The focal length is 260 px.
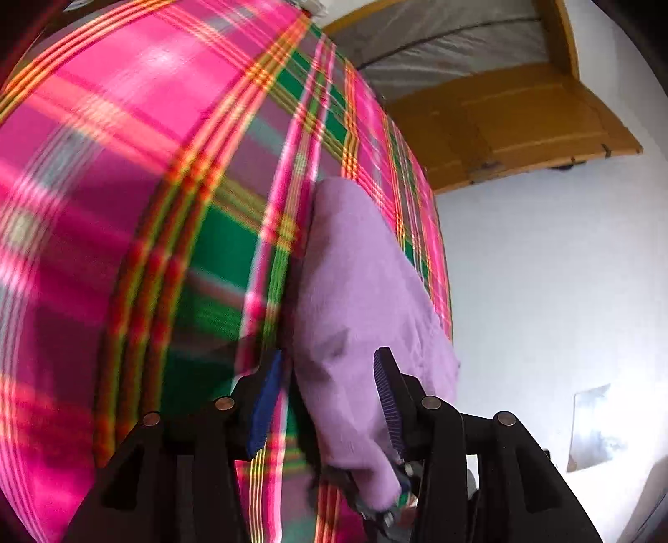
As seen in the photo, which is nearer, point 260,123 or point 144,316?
point 144,316

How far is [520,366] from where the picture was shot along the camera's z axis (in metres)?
0.873

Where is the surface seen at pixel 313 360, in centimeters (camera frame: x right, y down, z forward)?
(-1.1, 4.1, 13.9)

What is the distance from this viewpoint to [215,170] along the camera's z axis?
0.130 metres

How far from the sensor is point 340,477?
0.122 meters

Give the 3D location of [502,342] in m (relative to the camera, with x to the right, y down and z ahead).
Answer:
(0.760, 0.249, 0.957)

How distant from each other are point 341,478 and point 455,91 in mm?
1991

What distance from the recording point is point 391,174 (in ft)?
1.290

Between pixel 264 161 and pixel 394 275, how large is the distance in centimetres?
13.8

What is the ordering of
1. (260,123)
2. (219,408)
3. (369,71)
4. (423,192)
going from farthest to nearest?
(369,71) > (423,192) > (260,123) > (219,408)

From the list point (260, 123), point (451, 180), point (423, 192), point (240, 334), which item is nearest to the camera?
point (240, 334)

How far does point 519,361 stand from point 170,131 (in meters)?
1.271

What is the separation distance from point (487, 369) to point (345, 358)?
3.655 ft

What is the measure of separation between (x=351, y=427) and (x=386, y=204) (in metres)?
0.292

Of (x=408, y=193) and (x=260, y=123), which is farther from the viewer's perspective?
(x=408, y=193)

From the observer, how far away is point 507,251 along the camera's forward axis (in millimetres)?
1041

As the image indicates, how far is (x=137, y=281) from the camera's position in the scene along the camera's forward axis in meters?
0.089

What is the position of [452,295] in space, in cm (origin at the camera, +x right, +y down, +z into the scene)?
(58.6, 4.3, 116.8)

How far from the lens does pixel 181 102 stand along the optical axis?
0.108 meters

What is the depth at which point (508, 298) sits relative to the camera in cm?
98.9

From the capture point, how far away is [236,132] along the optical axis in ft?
0.477

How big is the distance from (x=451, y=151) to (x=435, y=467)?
4.639 feet

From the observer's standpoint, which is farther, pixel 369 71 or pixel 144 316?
pixel 369 71
